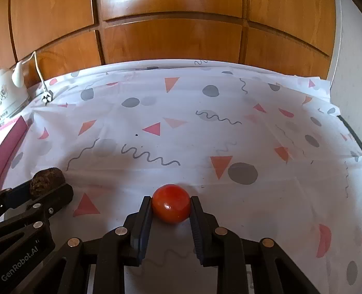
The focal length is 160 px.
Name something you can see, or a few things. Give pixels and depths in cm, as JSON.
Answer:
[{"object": "tomato", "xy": [171, 203], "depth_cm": 10.7}]

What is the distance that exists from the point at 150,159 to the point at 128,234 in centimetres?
9.3

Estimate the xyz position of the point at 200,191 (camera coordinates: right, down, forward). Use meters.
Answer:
(0.018, 0.038, 0.132)

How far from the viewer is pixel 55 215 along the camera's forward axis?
0.334 feet

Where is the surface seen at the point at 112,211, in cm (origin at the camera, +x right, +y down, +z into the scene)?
(-5.6, 5.3, 11.4)

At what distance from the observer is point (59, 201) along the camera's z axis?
0.327ft

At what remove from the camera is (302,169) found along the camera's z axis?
151mm

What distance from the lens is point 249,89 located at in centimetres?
26.8

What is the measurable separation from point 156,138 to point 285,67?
47.2cm

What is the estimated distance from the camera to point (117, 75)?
1.120 ft

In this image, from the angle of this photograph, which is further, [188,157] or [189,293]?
[188,157]

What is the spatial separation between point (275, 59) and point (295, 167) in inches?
15.05

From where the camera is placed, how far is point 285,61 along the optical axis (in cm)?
35.8

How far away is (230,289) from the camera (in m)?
0.039

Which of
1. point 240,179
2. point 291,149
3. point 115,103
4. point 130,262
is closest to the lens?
point 130,262

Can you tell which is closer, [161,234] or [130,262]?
[130,262]

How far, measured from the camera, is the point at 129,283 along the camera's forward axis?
0.237ft

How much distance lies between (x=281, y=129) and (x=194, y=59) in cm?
29.3
